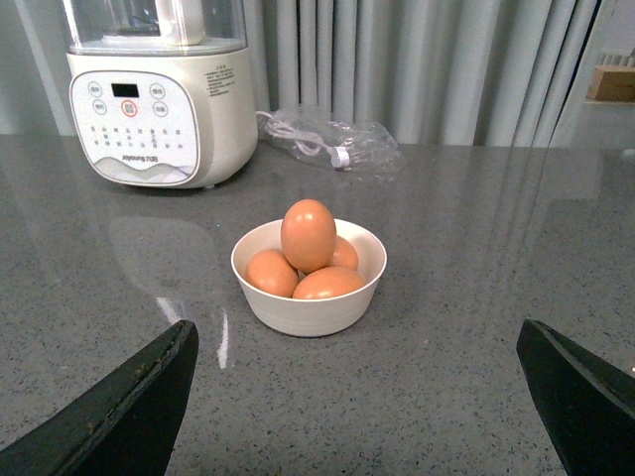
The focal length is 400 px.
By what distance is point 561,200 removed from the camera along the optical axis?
0.509m

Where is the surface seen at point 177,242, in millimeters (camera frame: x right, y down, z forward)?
(-147, -1, 410)

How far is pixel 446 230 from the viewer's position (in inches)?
17.16

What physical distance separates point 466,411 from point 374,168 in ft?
1.350

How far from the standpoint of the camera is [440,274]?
0.364 metres

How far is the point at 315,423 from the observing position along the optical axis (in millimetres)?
232

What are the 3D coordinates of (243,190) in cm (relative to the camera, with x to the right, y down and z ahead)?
(-10.0, -6.9, 52.6)

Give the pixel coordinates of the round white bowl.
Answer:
[310,302]

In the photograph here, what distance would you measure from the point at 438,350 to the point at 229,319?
15.8 centimetres

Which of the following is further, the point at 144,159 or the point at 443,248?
the point at 144,159

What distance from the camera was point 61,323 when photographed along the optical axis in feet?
0.993

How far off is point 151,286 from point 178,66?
0.785 feet

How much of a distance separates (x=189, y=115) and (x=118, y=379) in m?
0.412

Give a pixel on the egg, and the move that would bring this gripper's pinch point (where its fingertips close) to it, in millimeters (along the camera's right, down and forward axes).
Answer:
(309, 235), offset (-14, -28, 182)

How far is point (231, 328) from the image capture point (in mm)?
300

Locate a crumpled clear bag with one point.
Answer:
(332,144)

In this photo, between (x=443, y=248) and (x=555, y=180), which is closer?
(x=443, y=248)

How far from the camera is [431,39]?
637mm

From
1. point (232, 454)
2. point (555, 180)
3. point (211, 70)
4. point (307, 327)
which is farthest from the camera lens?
point (555, 180)

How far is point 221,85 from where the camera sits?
45.9 centimetres
